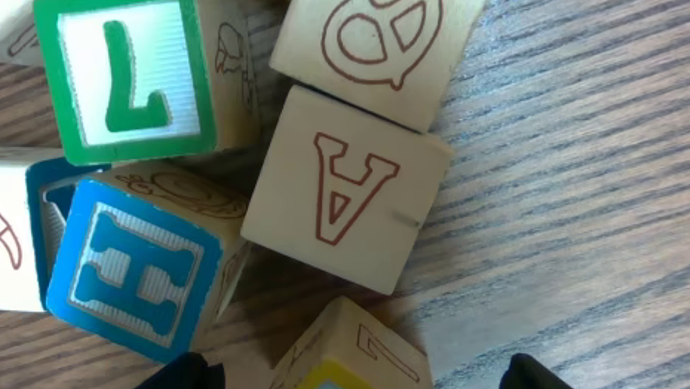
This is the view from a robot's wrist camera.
What's the lateral misalignment of the cube at pixel (x=143, y=37) relative to the jaws?
(A) 33 millimeters left
(B) 33 millimeters right
A
How far forward is the cube at pixel (x=143, y=37), measured from the fingertips along where the gripper points?
15 millimeters
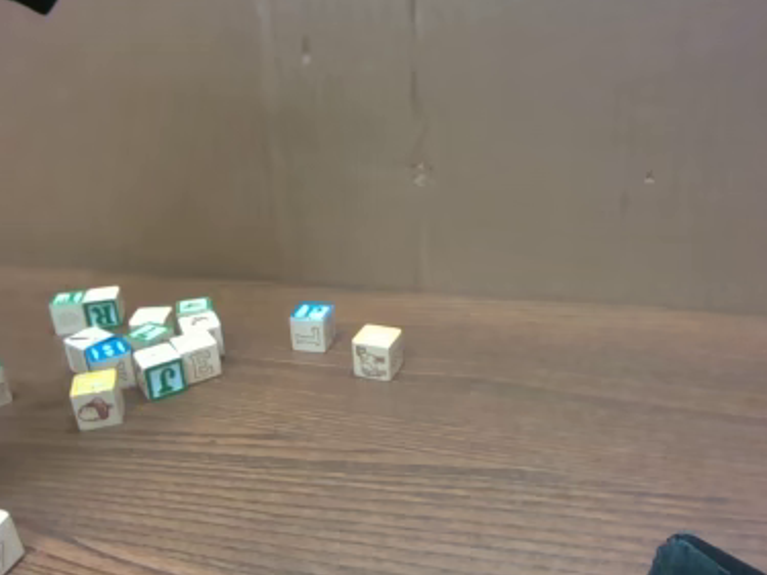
What's the lateral misalignment of the spoon-marked cube at pixel (x=97, y=387) relative to the jaws?
(A) 168 millimeters right
(B) 168 millimeters left
B
How far forward is the white cube at pixel (x=5, y=549), measured from the fingertips along where the gripper points?
(A) 133 millimeters
(B) 284 millimeters
(C) 194 millimeters
C
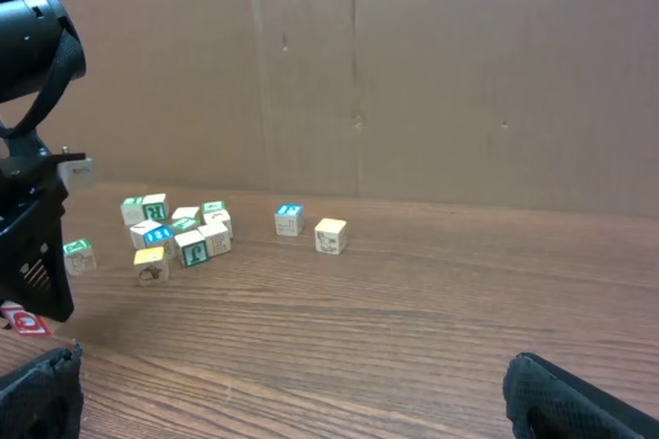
What's the lateral misalignment of the small cube at pixel (x=330, y=229) relative to the jaws?
(A) 30 millimeters left
(B) 30 millimeters right
B
How far forward is the small cube at pixel (x=330, y=229), measured from the fingertips along where the gripper points?
(A) 186 millimeters
(B) 370 millimeters
B
